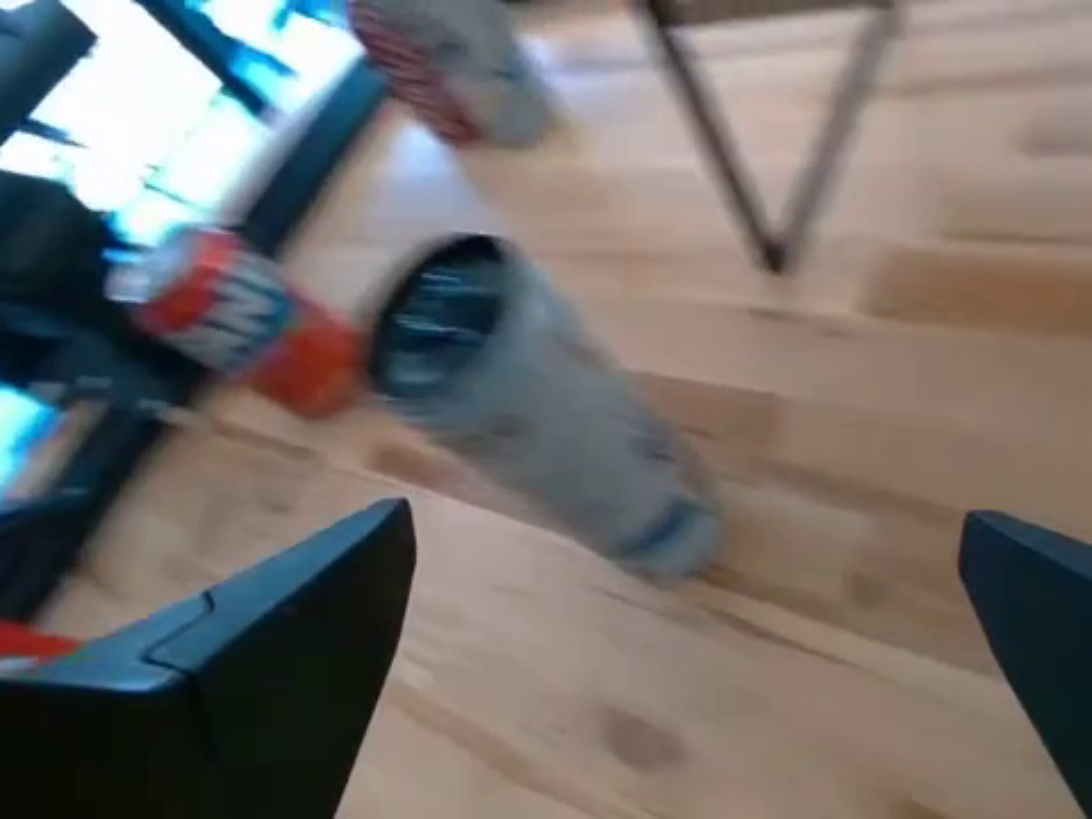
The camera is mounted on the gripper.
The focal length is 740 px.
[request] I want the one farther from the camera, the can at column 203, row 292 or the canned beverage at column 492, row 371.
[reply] The can is further away.
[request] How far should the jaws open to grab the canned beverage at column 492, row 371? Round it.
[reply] It measures about 5 cm.
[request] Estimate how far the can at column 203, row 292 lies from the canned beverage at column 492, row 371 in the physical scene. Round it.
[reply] Roughly 27 cm.
